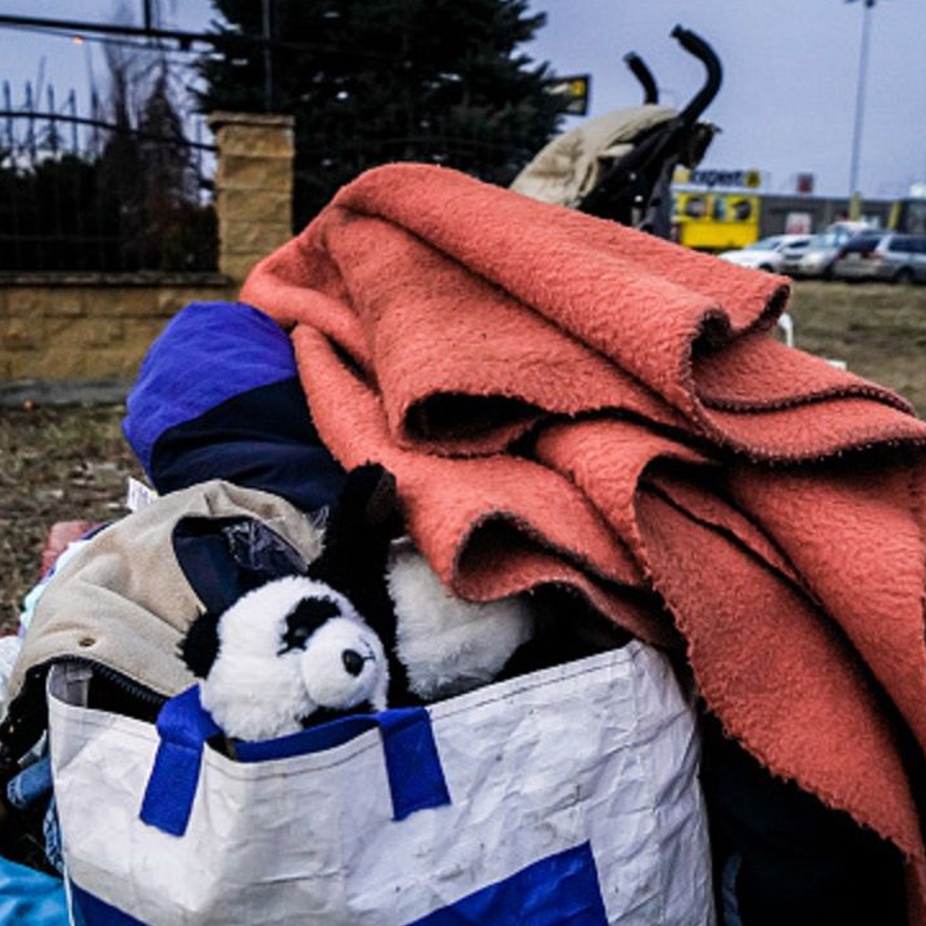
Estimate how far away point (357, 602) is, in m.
0.980
